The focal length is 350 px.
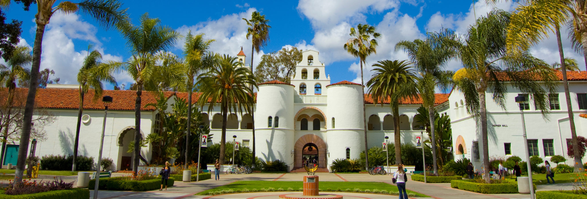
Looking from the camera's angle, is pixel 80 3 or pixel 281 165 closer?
pixel 80 3

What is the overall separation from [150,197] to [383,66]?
22400 mm

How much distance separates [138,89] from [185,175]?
5901 mm

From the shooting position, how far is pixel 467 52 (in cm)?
1741

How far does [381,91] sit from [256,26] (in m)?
14.9

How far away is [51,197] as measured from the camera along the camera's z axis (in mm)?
9680

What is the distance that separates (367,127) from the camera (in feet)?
124

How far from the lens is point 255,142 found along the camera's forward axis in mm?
34812

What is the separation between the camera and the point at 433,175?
897 inches

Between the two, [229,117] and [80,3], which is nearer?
[80,3]

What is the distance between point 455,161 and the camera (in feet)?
97.8

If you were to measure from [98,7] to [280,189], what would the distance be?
1062 centimetres

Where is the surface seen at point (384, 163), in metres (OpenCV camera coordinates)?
(8.71, 6.08, 33.34)

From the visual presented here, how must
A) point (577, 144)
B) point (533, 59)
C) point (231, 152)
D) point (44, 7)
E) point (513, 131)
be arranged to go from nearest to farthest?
1. point (44, 7)
2. point (533, 59)
3. point (577, 144)
4. point (513, 131)
5. point (231, 152)

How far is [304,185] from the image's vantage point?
12.4 m

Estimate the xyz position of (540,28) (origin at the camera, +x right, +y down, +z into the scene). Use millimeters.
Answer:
(8705, -2511, 12281)

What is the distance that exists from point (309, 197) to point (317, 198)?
12.5 inches

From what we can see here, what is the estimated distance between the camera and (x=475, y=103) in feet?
66.8

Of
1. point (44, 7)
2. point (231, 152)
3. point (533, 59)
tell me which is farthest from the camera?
point (231, 152)

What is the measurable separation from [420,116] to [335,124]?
8022 mm

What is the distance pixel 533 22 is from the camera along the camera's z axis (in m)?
12.6

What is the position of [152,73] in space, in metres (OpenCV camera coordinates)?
(-7.24, -1.33, 17.86)

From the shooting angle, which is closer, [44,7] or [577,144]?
[44,7]
